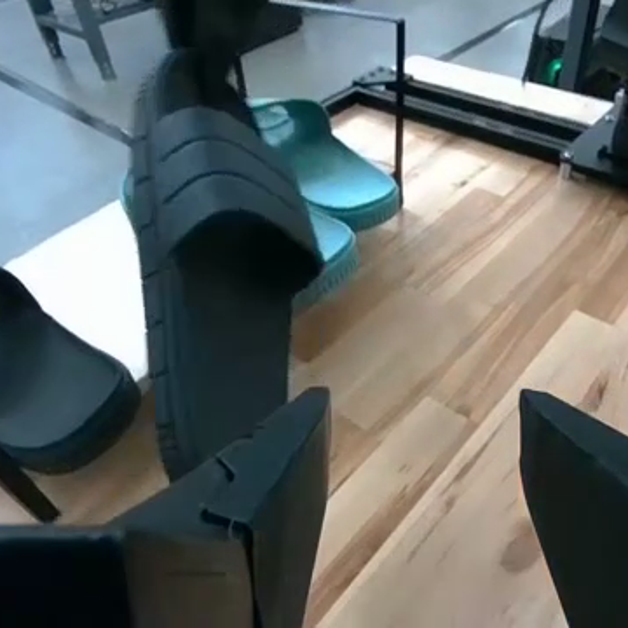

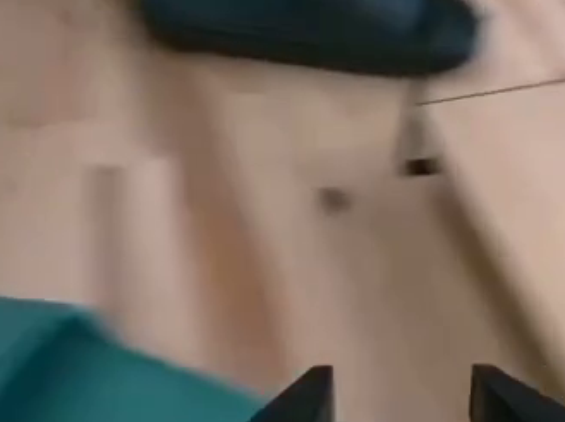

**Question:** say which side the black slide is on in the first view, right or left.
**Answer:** Left

